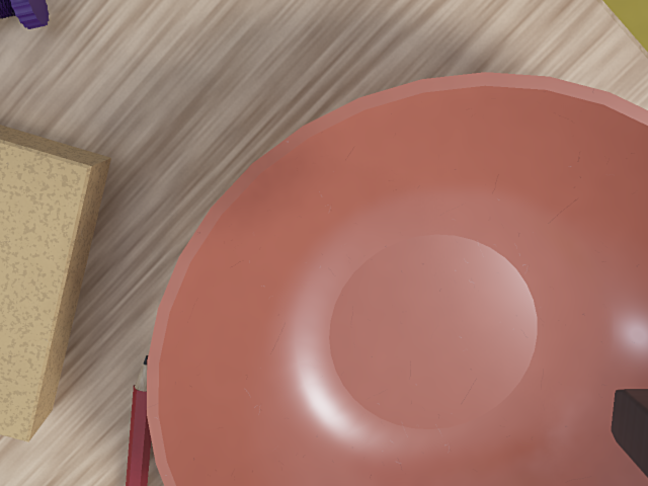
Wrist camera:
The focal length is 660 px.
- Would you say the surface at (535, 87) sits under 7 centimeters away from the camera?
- No.
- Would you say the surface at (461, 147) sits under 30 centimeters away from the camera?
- Yes.
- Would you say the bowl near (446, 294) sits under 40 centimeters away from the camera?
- Yes.
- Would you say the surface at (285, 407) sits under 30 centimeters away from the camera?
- Yes.
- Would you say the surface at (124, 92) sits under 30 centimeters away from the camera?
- Yes.
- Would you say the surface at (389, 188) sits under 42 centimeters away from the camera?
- Yes.
